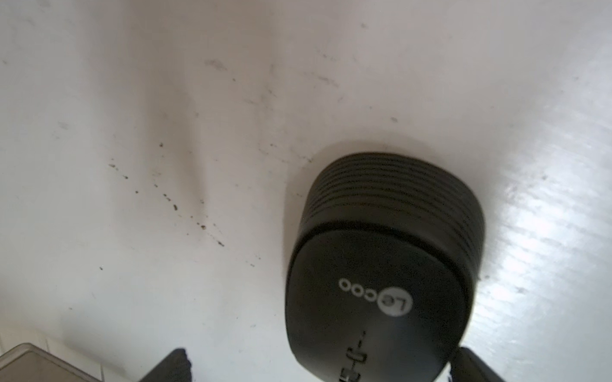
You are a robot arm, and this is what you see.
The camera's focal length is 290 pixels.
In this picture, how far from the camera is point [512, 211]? Around 0.090 m
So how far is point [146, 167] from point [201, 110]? Around 0.041 m
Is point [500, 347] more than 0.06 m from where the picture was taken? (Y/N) Y
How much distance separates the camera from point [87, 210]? Around 0.155 m
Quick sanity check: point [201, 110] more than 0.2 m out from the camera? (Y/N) N
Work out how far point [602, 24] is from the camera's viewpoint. Around 0.070 m
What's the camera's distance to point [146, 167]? Around 0.132 m
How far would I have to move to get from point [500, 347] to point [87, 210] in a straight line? Around 0.199 m
